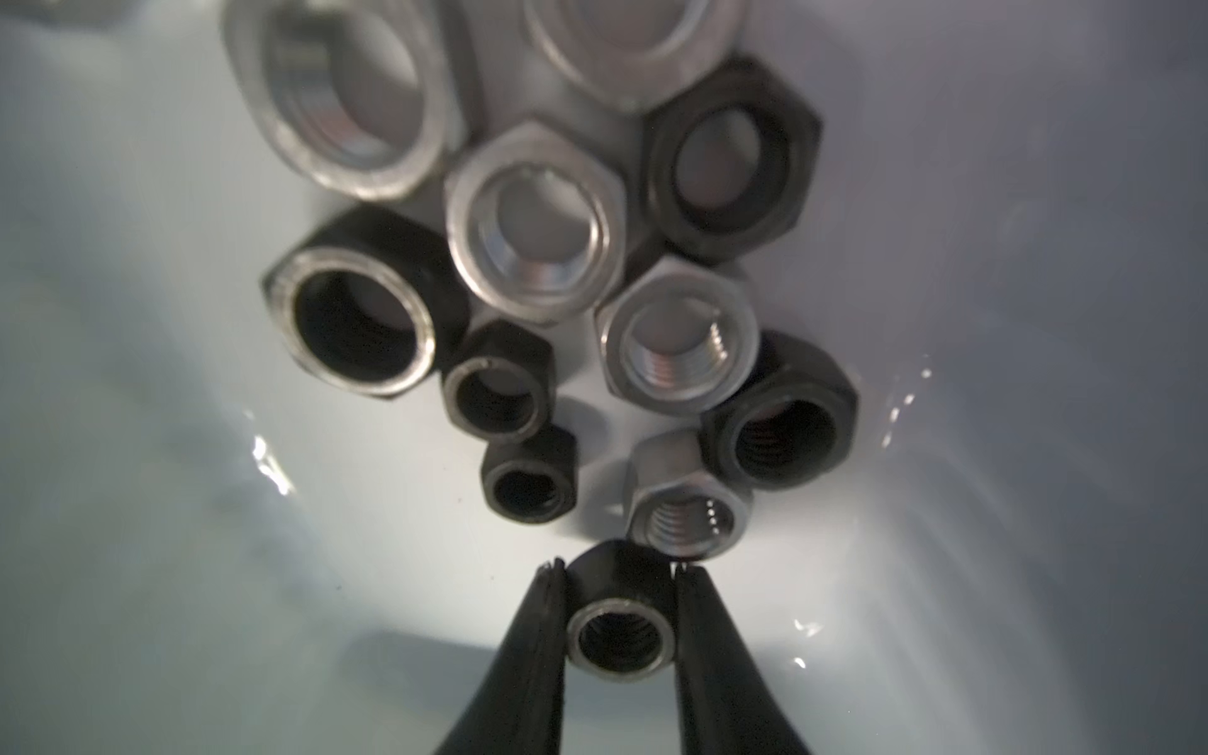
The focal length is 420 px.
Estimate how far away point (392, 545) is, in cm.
10.3
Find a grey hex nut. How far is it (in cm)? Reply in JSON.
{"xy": [367, 155], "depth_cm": 5.6}
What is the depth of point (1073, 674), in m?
0.069
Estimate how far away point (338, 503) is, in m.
0.095
